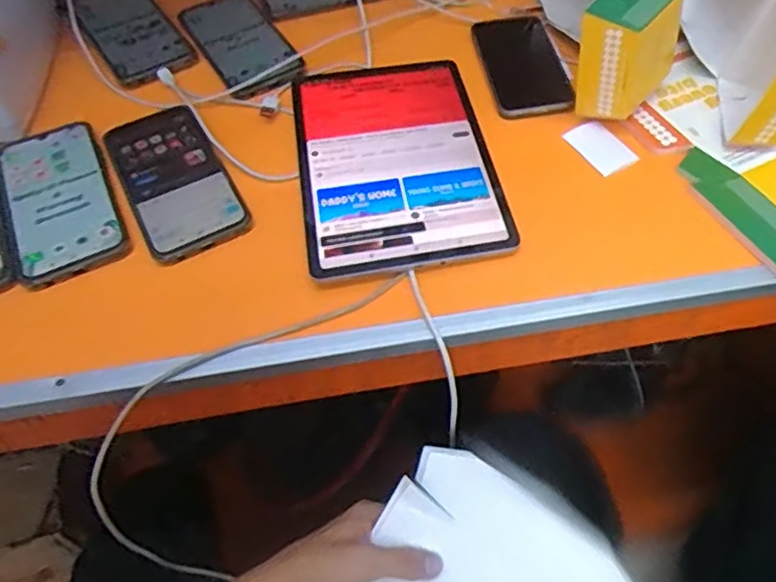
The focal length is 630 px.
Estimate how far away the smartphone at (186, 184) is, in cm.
54.1
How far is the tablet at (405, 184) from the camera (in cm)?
56.2
